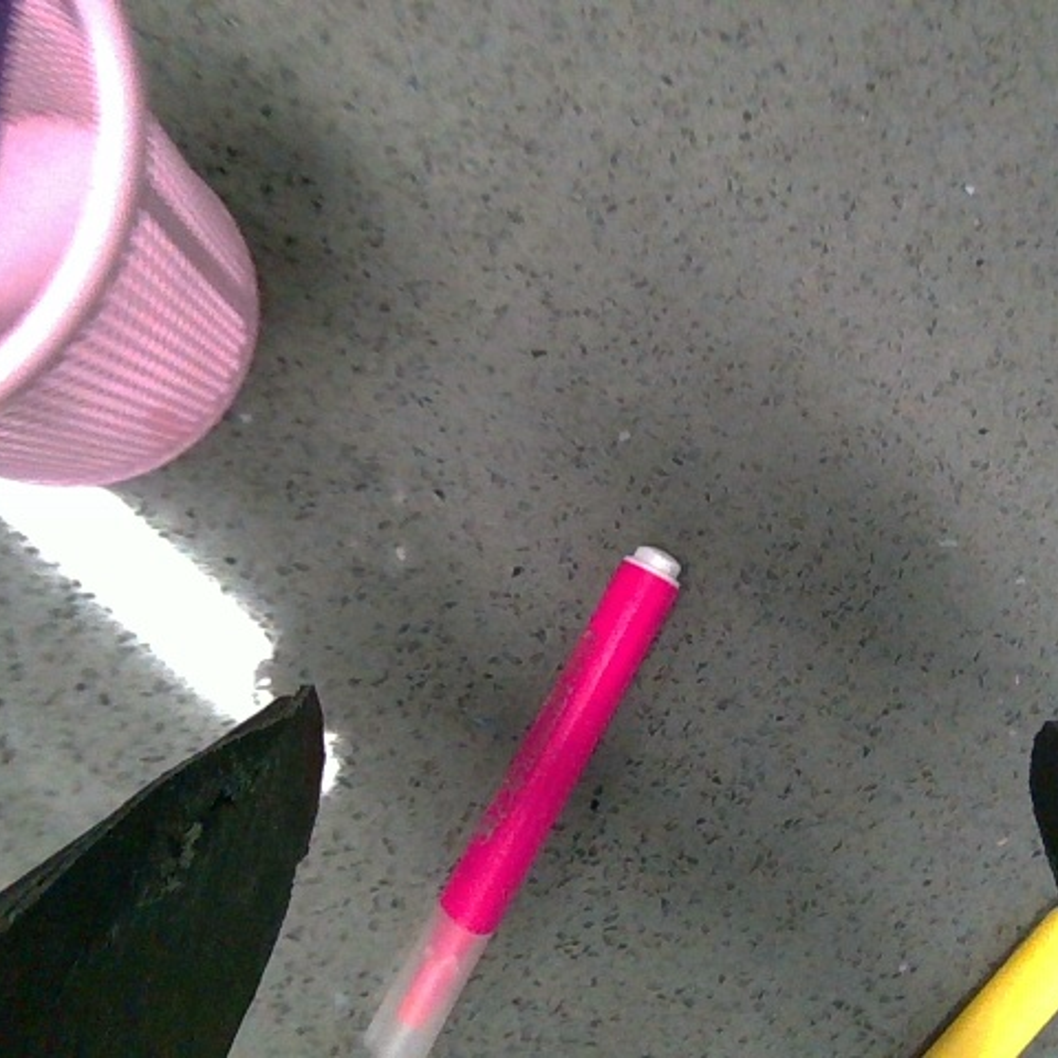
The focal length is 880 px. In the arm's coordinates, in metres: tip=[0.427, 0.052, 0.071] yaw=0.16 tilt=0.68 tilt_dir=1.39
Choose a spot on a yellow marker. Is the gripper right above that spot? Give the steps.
Yellow marker: pixel (1045, 968)
Where the gripper would land: (510, 683)
Gap right in the picture ≈ 0.144 m
Gap up in the picture ≈ -0.074 m
Picture right, in the arm's axes = (cos(yaw), sin(yaw)) = (cos(0.16), sin(0.16)) = (0.987, 0.159)
Picture up, in the arm's axes = (-sin(yaw), cos(yaw)) = (-0.159, 0.987)
Move = gap right × picture right + gap up × picture up = 0.144 × (0.987, 0.159) + (-0.074) × (-0.159, 0.987) = (0.154, -0.050) m
Target = tip + move = (0.427, 0.052) + (0.154, -0.050) = (0.581, 0.002) m
Distance to move = √(0.154² + (-0.050)²) = 0.162 m
Lined up (within 0.02 m)? 0.162 ≥ 0.02, so no
